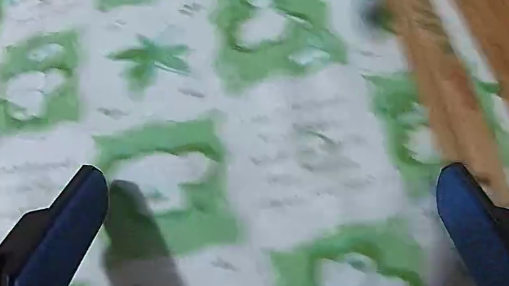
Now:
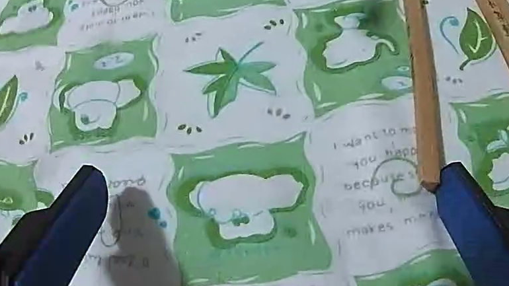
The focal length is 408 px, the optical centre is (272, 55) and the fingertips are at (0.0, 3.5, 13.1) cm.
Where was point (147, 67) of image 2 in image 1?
[72, 55]
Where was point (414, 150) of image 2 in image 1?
[324, 123]
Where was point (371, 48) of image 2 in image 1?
[284, 26]
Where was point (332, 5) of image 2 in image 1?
out of view
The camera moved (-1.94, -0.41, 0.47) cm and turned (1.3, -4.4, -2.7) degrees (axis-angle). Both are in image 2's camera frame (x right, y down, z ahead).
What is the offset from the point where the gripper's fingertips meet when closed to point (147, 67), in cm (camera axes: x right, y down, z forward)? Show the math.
Same point in image 1: (72, 55)
Lens distortion: too large to triangulate
Depth by eye ~ 14.6 cm
Right of the camera = (x - centre x) * depth / focal length = (147 - 272) * 14.6 / 408 = -4.5 cm
Down from the camera = (y - centre y) * depth / focal length = (67 - 55) * 14.6 / 408 = 0.4 cm
Offset = (right, down, depth) - fingertips = (-4.5, 0.4, 14.6) - (0.0, 3.5, 13.1) = (-4.5, -3.1, 1.5) cm
Would closing now pinch that exact spot? no
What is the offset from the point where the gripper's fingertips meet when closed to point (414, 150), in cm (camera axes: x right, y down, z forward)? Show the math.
Same point in image 1: (324, 123)
Lens distortion: too large to triangulate
Depth by eye ~ 11.8 cm
Right of the camera ~ 4.4 cm
Down from the camera ~ 2.9 cm
Offset = (right, down, depth) - fingertips = (4.4, 2.9, 11.8) - (0.0, 3.5, 13.1) = (4.4, -0.6, -1.3) cm
Would closing now pinch that exact spot? maybe
